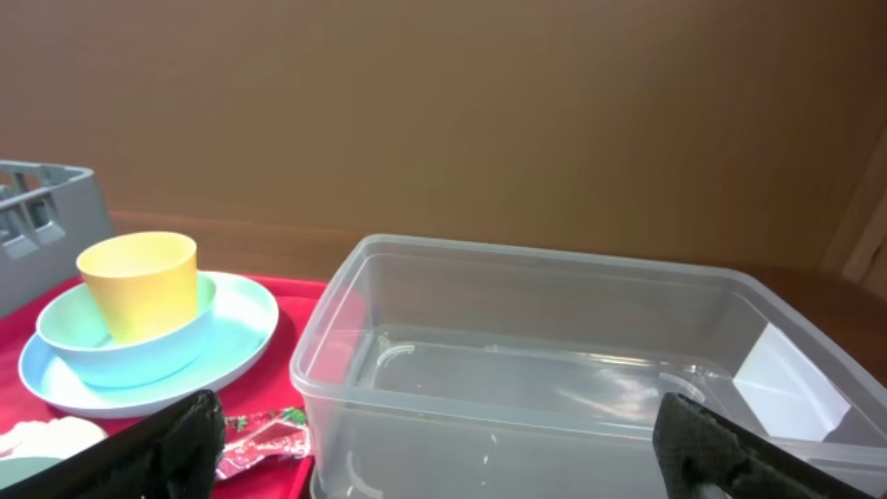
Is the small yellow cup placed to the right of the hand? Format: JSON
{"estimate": false}
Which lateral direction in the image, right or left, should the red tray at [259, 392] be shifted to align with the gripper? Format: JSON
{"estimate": "right"}
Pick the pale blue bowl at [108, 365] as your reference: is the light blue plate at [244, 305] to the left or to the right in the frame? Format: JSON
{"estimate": "right"}
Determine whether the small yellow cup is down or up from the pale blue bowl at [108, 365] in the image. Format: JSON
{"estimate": "up"}
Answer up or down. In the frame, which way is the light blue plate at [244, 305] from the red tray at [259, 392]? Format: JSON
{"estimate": "up"}
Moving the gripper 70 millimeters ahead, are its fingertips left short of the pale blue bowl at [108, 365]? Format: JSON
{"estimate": true}
